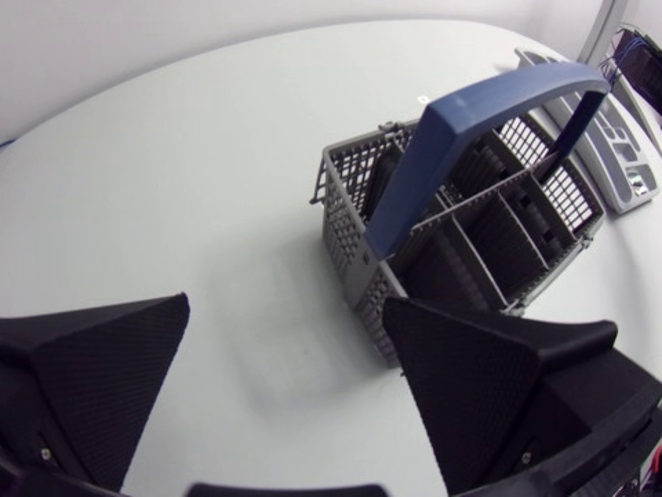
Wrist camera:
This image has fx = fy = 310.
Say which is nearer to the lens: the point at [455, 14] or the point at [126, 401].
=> Pretty sure it's the point at [126, 401].
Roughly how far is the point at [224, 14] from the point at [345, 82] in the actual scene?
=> ~25.5 cm
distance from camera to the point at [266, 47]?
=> That's 44.5 cm.
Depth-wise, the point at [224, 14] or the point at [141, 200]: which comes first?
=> The point at [141, 200].
